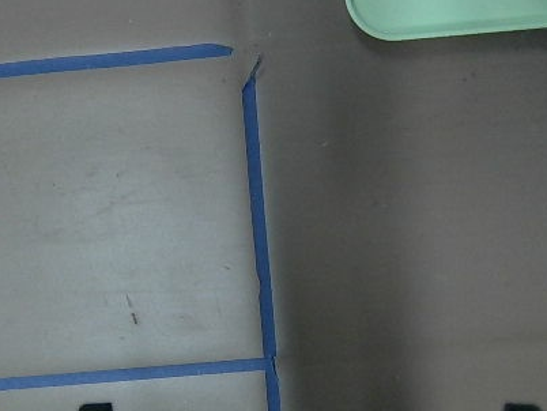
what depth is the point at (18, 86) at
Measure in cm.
45.4 cm
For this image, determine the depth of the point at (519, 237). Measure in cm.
48.1 cm
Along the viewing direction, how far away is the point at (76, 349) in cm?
49.0 cm
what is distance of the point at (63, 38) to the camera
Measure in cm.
44.9 cm
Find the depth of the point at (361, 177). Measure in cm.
47.2 cm
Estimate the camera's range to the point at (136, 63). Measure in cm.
45.3 cm
